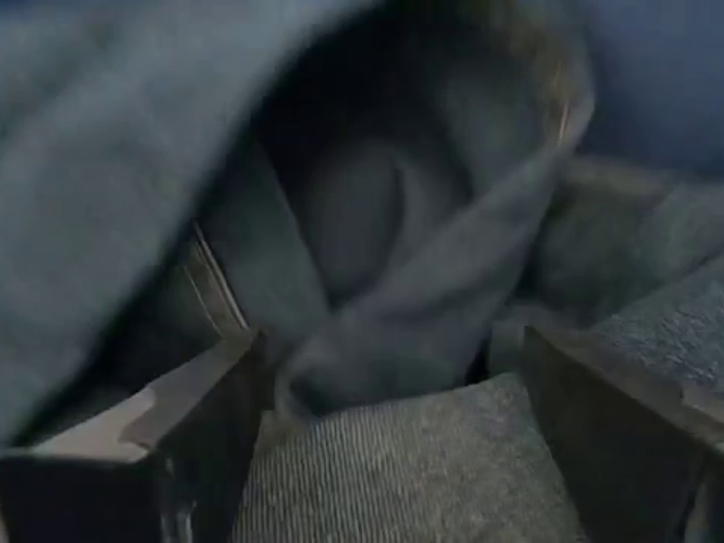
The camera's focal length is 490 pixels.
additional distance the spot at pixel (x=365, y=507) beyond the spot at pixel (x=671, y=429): 2.5 centimetres
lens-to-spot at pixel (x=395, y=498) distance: 9.1 centimetres
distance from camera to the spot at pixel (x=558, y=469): 9.3 centimetres
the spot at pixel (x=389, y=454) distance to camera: 9.6 centimetres
